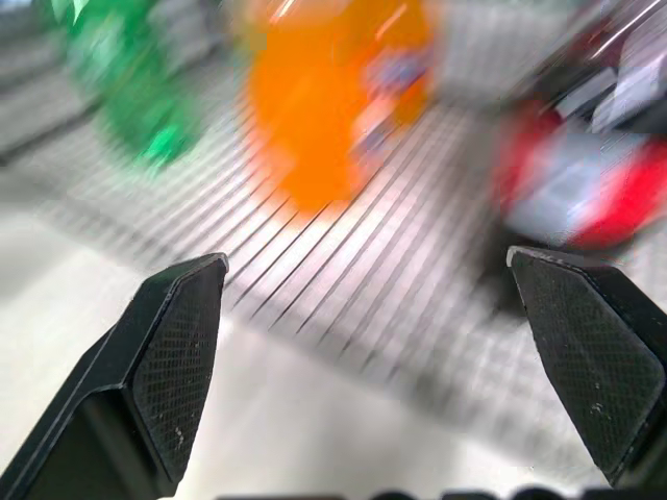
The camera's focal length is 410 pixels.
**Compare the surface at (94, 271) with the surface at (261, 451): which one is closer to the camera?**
the surface at (261, 451)

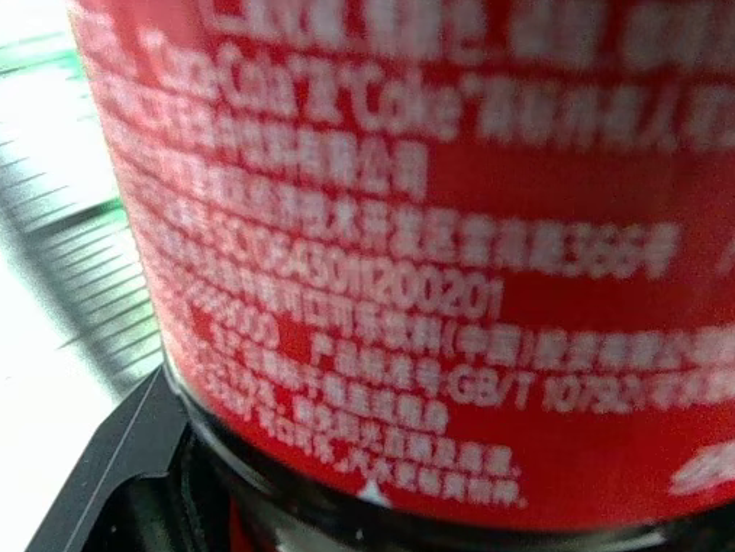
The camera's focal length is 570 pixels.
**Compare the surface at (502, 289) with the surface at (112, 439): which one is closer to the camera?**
the surface at (502, 289)

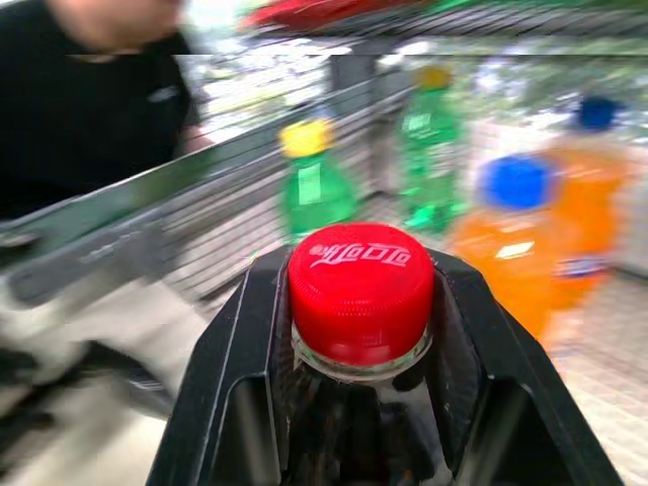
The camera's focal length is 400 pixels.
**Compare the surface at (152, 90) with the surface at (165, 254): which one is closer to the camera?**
the surface at (165, 254)

